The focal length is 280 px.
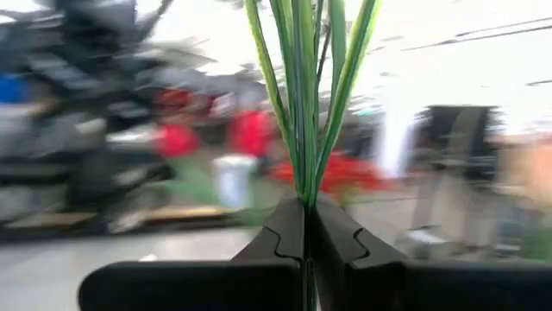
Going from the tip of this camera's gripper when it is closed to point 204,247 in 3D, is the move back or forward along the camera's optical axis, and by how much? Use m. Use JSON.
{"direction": "forward", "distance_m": 0.514}

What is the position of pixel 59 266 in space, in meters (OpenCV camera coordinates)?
(-0.387, 0.193, 0.484)

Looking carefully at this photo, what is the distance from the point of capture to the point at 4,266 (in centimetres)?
46.3

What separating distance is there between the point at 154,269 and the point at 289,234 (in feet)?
0.13

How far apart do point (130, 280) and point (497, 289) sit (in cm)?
4.6

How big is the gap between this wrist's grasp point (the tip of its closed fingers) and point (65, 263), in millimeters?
575

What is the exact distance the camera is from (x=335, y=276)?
2.68 inches

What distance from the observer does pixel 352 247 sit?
64 millimetres

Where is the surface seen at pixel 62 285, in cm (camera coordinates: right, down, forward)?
(-34.7, 20.5, 43.9)

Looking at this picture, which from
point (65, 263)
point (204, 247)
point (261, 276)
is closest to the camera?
point (261, 276)

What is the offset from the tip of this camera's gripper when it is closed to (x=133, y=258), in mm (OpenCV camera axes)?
(-297, 181, 431)

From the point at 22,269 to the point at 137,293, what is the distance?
61.9 cm

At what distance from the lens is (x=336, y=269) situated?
66mm

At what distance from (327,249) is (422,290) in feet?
0.13

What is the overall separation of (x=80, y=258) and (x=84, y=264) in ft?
0.09

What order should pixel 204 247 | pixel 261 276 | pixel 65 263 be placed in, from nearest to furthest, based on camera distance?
1. pixel 261 276
2. pixel 65 263
3. pixel 204 247

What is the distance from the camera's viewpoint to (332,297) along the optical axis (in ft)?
0.23

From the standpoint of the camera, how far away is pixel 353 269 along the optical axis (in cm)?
5.6

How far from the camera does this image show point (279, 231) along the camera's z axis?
7.2 centimetres

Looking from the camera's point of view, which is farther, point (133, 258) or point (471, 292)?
point (133, 258)

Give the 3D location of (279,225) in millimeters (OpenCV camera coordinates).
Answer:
(0, 18, 75)

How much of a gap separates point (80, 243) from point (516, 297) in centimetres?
70.2

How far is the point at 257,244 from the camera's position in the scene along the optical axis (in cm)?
6.5

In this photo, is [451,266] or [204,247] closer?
[451,266]

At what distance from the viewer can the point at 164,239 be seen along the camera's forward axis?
627mm
